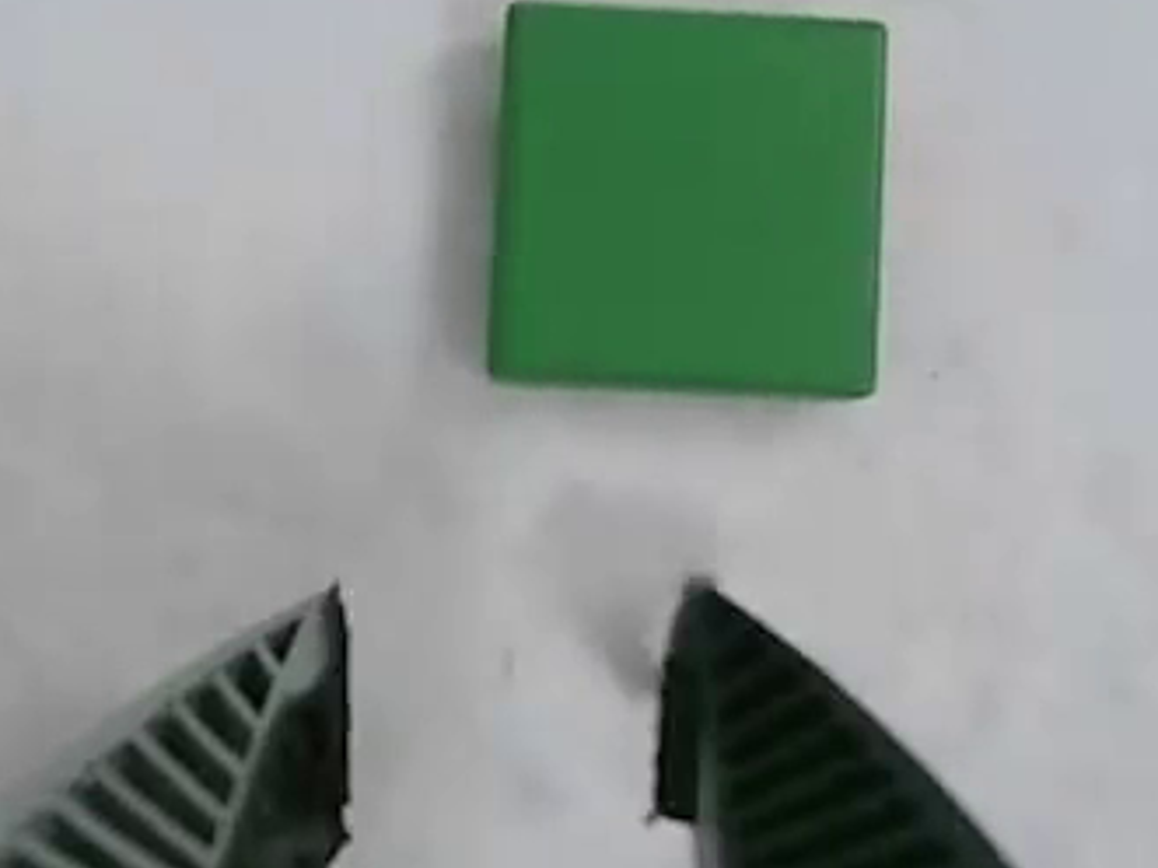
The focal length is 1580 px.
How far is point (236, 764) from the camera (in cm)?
10.6
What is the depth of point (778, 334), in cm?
14.1
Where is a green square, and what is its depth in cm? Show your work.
Pixel: (683, 201)
Edge pixels: (495, 191), (880, 208)
Size in the image = √((880 - 495)² + (208 - 191)²) = 385 px
Actual size ≈ 3.4 cm
Distance from the camera = focal length · actual size / size in the image = 1580 · 3.4 / 385 = 14.0 cm
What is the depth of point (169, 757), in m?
0.109
